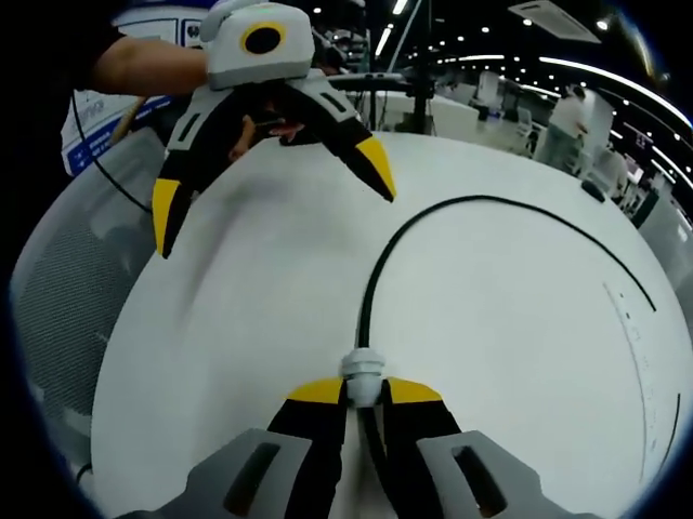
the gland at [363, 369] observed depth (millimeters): 104
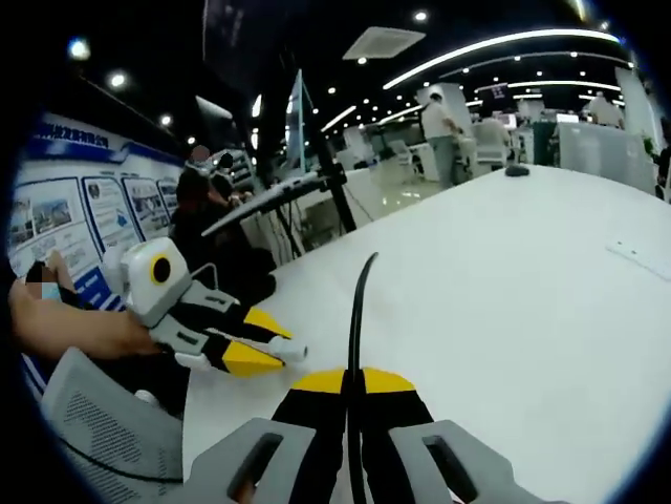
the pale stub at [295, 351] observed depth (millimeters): 151
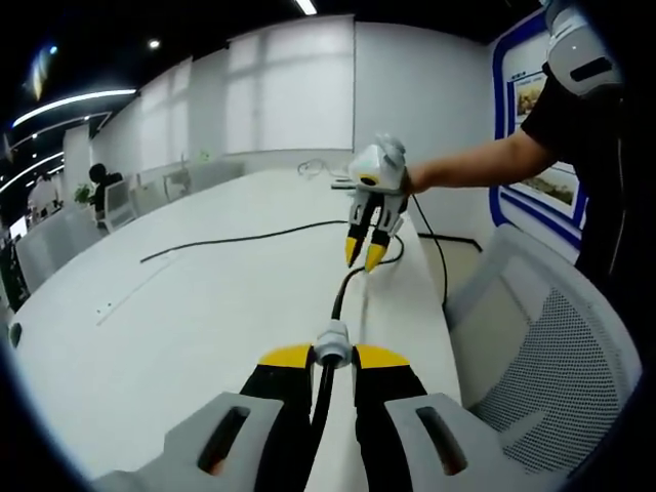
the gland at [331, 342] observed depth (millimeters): 106
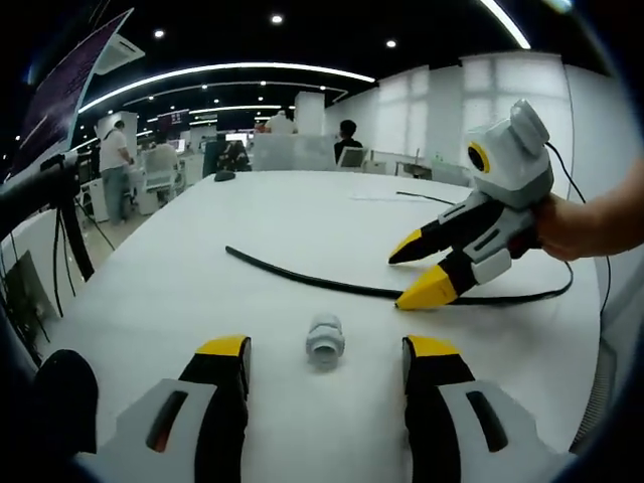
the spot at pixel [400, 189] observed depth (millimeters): 722
